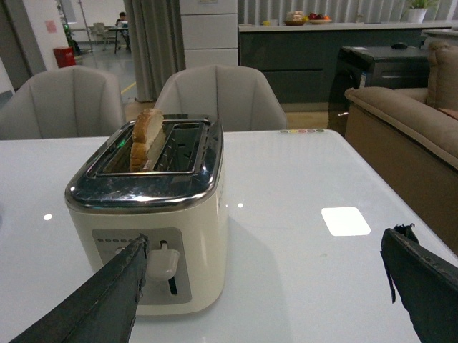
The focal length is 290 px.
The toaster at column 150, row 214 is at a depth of 24.8 centimeters.
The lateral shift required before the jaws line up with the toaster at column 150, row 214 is 7.8 centimeters left.
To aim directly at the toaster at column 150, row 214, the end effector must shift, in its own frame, down.
